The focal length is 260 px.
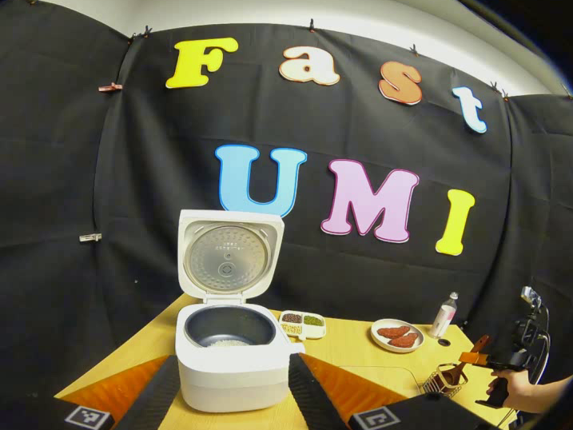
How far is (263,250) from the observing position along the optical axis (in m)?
0.593

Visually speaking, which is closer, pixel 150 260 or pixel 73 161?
pixel 73 161

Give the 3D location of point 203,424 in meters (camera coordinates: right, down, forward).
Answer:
(-0.125, 0.436, 0.298)

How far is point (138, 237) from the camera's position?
0.910 m

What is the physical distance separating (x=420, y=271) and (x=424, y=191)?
35.3 centimetres

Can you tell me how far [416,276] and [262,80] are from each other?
1.067m

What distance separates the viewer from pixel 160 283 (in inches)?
37.03

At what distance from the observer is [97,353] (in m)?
0.737

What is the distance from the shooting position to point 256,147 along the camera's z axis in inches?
35.96

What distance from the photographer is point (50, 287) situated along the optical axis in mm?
573

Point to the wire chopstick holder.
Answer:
[440,383]

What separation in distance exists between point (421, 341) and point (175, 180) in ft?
3.687

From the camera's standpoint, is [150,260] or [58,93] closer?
[58,93]

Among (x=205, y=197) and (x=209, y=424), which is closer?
(x=209, y=424)

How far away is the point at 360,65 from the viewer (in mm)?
858

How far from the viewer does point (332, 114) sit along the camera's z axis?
35.18 inches

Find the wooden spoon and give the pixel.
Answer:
[477,345]

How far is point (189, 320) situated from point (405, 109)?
1096mm

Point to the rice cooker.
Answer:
(230, 366)

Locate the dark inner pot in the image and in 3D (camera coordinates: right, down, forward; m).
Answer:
[230, 324], at (-0.132, 0.313, 0.575)

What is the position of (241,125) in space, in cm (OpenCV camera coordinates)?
(-15.3, -39.1, 90.7)
